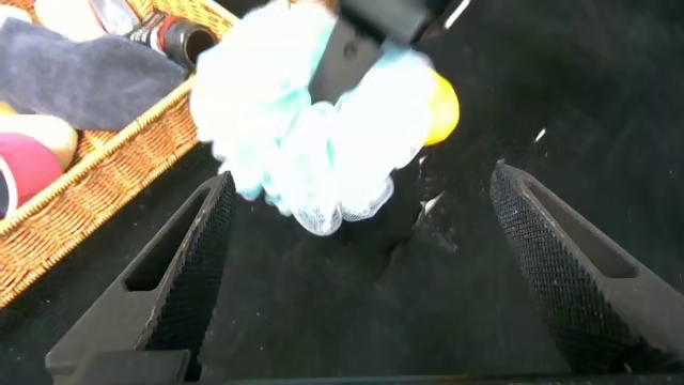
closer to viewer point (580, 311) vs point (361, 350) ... point (580, 311)
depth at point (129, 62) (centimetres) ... 32.8
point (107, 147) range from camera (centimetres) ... 27.7
